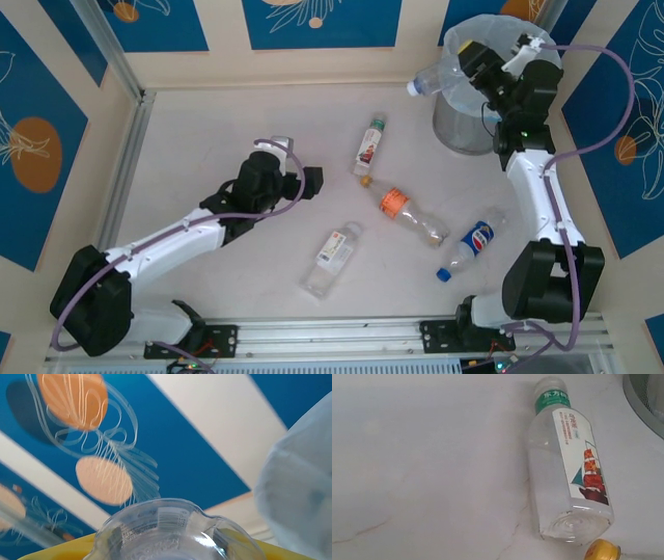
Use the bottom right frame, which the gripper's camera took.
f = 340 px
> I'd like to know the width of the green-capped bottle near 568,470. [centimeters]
7.2 centimeters
